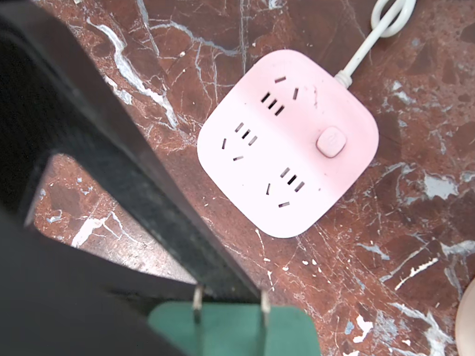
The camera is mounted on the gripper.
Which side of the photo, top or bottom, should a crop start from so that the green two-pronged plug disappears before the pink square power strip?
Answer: bottom
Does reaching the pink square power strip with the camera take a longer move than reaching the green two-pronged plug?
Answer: yes
